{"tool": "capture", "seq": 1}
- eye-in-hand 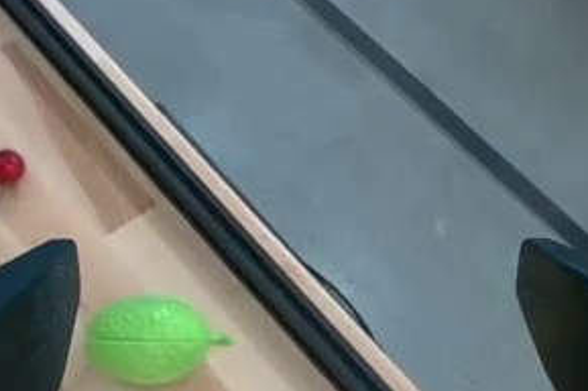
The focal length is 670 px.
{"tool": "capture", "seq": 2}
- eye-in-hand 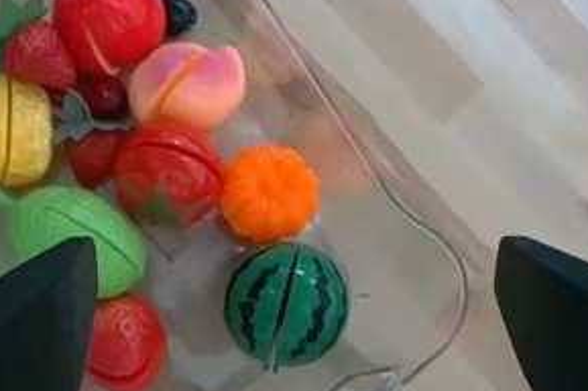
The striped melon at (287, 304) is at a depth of 0.30 meters.
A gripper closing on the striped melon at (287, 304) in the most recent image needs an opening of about 0.06 meters.
